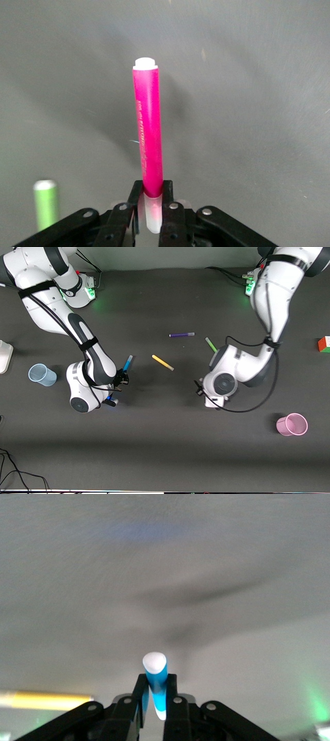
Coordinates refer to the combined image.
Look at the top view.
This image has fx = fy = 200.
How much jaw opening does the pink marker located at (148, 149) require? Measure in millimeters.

13 mm.

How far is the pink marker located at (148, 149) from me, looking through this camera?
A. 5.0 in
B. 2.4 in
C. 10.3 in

A

